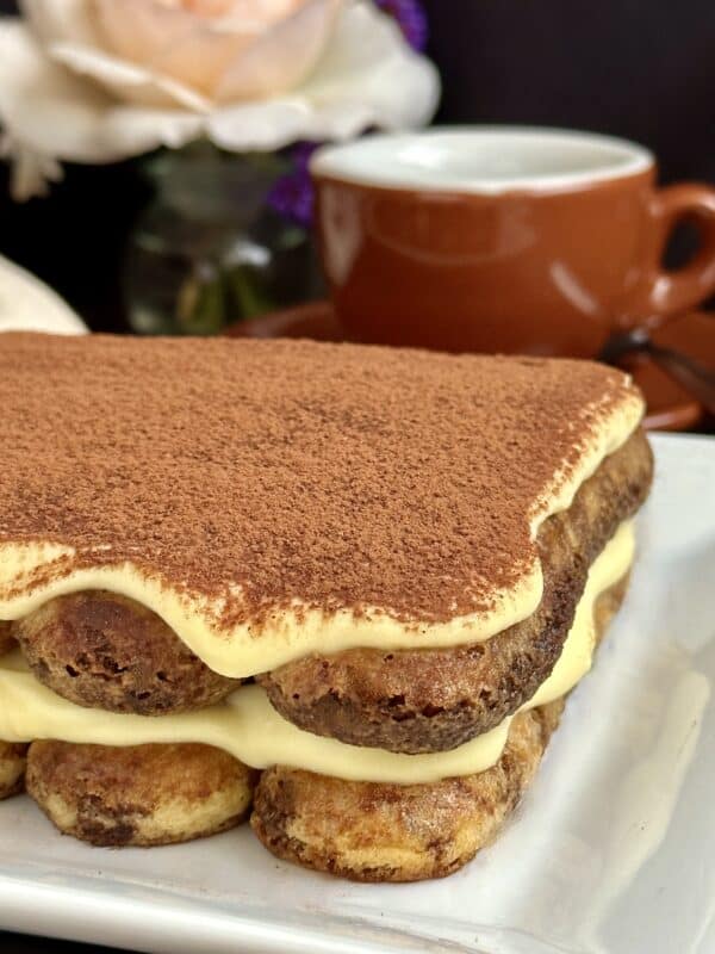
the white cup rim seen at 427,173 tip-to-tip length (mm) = 94
